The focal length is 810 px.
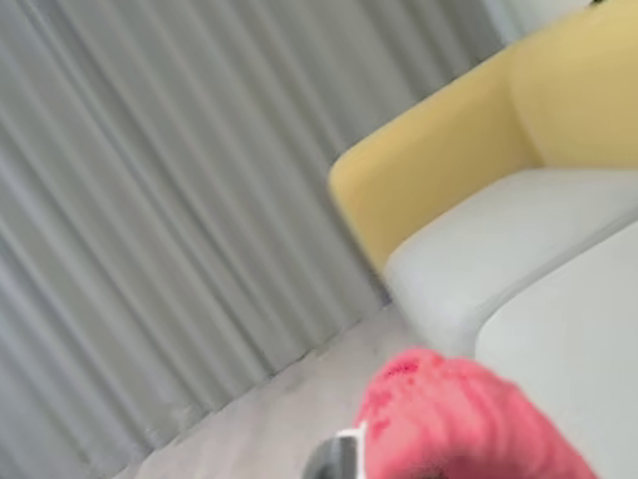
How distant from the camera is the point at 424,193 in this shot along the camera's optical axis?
8.864 ft

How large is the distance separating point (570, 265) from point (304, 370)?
205.6 centimetres

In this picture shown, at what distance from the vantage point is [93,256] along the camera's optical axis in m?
3.52

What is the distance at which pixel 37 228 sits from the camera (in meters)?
3.51

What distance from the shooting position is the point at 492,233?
192.8cm

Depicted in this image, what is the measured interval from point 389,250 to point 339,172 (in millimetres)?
310

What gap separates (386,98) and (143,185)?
3.494ft

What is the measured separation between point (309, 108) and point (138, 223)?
2.806ft

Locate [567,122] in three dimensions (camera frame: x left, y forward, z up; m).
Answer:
(-0.655, 2.198, 0.304)

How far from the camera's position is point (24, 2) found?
345.7 centimetres

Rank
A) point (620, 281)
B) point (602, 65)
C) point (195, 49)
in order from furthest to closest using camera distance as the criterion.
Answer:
point (195, 49) → point (602, 65) → point (620, 281)

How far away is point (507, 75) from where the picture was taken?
2.60m

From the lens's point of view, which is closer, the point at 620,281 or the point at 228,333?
the point at 620,281

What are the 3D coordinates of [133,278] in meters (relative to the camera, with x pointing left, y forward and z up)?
(0.782, 3.532, -0.173)

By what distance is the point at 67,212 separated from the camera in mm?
3506

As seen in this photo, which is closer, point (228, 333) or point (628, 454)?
point (628, 454)

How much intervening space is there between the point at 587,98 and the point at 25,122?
2.35 meters

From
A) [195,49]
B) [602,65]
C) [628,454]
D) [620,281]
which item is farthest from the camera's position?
[195,49]

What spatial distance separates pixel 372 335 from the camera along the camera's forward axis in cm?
320.1

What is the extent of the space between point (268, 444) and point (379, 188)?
923mm

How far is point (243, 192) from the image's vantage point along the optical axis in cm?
352.9

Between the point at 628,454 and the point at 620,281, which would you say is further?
the point at 620,281

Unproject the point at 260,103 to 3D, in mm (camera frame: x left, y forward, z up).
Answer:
(235, 3510, 538)
